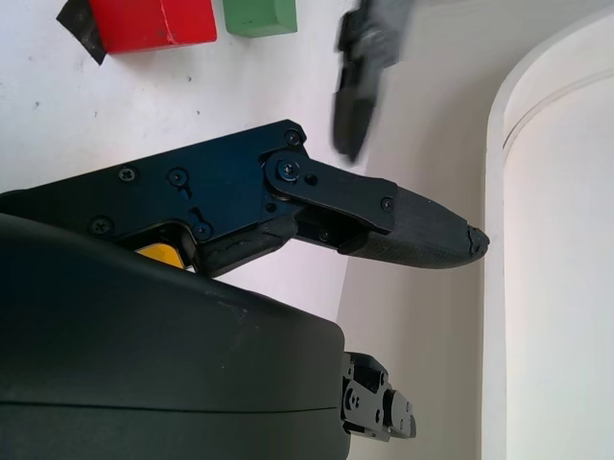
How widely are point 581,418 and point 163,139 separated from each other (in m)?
0.664

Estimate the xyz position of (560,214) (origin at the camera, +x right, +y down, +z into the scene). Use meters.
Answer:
(0.420, -0.028, 0.639)

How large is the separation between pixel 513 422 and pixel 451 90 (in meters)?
0.617

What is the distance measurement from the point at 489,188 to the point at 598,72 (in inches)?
12.42

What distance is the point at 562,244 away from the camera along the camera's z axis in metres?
0.624

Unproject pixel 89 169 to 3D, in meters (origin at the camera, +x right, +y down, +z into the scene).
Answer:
(-0.129, -0.035, 0.214)

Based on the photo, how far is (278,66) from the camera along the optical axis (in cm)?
40.6

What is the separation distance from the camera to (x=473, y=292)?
2.110ft

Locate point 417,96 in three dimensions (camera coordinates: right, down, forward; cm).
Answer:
(22.0, -28.7, 80.2)

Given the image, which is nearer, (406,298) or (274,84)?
(274,84)

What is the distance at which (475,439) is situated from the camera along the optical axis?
58.0cm

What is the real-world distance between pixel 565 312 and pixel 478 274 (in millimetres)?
140

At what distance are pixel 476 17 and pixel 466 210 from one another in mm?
435

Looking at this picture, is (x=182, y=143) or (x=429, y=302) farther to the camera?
(x=429, y=302)

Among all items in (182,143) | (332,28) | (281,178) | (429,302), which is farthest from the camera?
(429,302)

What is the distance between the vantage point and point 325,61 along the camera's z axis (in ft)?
1.736

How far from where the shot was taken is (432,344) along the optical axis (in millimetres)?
647

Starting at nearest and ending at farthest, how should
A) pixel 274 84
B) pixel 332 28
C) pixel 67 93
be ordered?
pixel 67 93
pixel 274 84
pixel 332 28

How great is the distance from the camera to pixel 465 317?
637 millimetres

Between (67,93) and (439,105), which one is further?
(439,105)

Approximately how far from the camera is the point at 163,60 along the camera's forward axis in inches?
10.04

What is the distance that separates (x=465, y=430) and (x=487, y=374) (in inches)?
5.71

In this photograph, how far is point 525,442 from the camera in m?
0.565
